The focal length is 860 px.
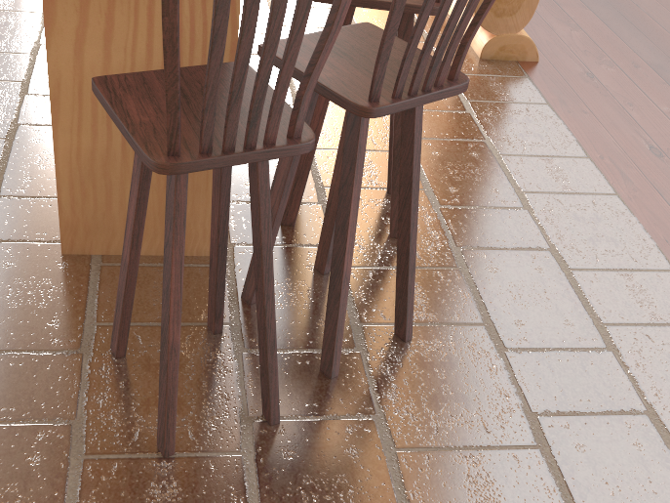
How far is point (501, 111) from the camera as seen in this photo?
4.14 metres

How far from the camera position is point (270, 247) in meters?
2.05

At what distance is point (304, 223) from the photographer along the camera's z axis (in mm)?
3154

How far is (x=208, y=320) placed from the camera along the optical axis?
2606 mm

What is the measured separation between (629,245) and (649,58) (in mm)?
2046

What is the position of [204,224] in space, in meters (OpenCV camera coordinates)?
(-0.43, -0.09, 2.84)

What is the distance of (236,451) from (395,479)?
0.42 m

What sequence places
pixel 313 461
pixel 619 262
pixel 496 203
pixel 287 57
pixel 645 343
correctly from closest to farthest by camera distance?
pixel 287 57 → pixel 313 461 → pixel 645 343 → pixel 619 262 → pixel 496 203

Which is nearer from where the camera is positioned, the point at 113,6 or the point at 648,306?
the point at 113,6

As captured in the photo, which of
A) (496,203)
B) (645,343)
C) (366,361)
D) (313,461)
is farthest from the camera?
(496,203)

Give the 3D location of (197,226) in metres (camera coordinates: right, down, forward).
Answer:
(-0.45, -0.08, 2.84)

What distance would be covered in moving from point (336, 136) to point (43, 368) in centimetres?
179

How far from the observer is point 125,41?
2.44 m

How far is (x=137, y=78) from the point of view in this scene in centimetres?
200

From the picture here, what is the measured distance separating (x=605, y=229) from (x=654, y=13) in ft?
9.19

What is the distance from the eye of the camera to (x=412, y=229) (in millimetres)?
2470

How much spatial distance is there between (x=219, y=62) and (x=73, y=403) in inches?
44.7

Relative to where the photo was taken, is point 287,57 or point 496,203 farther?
point 496,203

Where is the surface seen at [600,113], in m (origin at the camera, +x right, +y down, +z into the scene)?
(1.27, -0.66, 4.26)

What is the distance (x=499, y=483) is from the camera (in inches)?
89.3

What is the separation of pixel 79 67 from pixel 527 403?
5.29 feet

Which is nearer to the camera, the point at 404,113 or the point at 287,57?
the point at 287,57

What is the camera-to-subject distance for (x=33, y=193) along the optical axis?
308 centimetres
